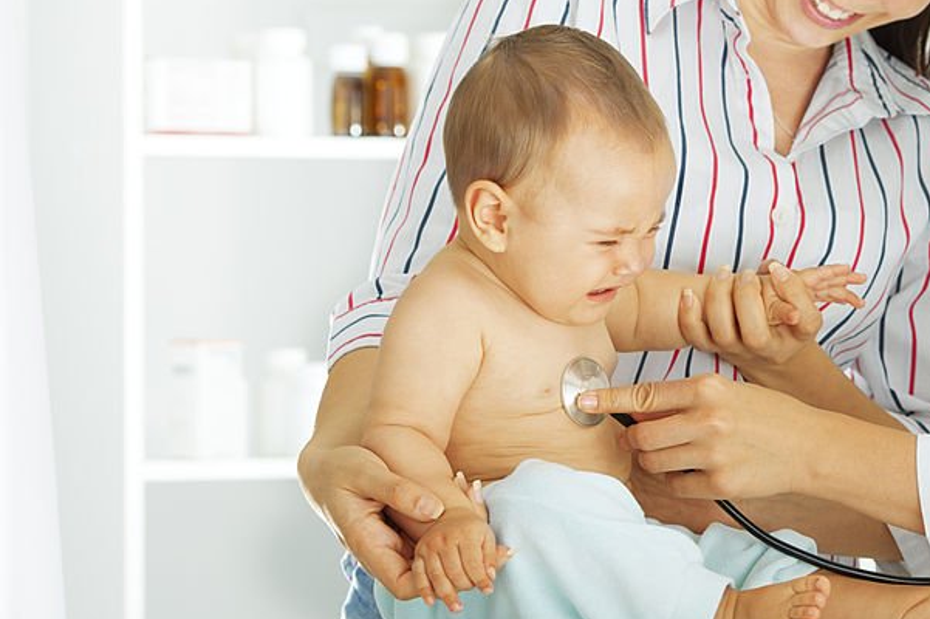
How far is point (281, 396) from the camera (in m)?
5.428
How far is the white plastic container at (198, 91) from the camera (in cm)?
537.7
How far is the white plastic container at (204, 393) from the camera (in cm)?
540.1
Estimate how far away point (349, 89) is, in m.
5.429
